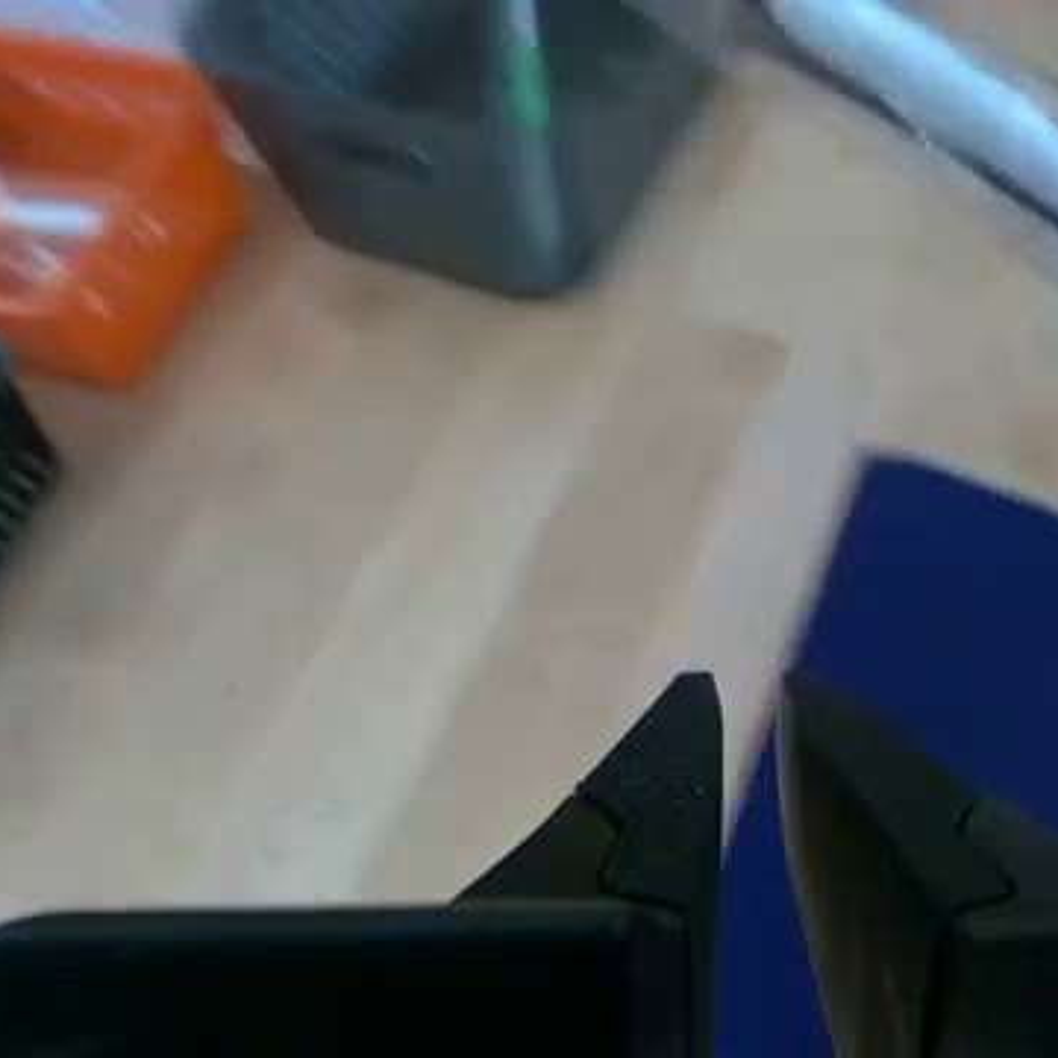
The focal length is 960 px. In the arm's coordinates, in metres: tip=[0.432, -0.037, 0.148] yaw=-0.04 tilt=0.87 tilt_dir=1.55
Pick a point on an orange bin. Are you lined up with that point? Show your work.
Orange bin: at (92, 119)
Going straight down, the gripper lands at: (712, 908)
Error right in the image ≈ -0.223 m
Error up in the image ≈ 0.274 m
Image right, in the arm's axes = (cos(yaw), sin(yaw)) = (cos(-0.04), sin(-0.04)) = (0.999, -0.040)
Image up, in the arm's axes = (-sin(yaw), cos(yaw)) = (0.040, 0.999)
Move = error right * image right + error up * image up = -0.223 * (0.999, -0.040) + 0.274 * (0.040, 0.999) = (-0.212, 0.283) m
Goal = tip + move = (0.432, -0.037) + (-0.212, 0.283) = (0.220, 0.246) m
Length of the move = sqrt((-0.212)^2 + 0.283^2) = 0.354 m
Lined up (within 0.02 m)? 0.354 >= 0.02, so no
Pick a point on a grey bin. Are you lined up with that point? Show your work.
Grey bin: at (462, 148)
Going straight down, the gripper lands at: (712, 908)
Error right in the image ≈ -0.067 m
Error up in the image ≈ 0.198 m
Image right, in the arm's axes = (cos(yaw), sin(yaw)) = (cos(-0.04), sin(-0.04)) = (0.999, -0.040)
Image up, in the arm's axes = (-sin(yaw), cos(yaw)) = (0.040, 0.999)
Move = error right * image right + error up * image up = -0.067 * (0.999, -0.040) + 0.198 * (0.040, 0.999) = (-0.059, 0.200) m
Goal = tip + move = (0.432, -0.037) + (-0.059, 0.200) = (0.373, 0.163) m
Length of the move = sqrt((-0.059)^2 + 0.200^2) = 0.209 m
Lined up (within 0.02 m)? 0.209 >= 0.02, so no
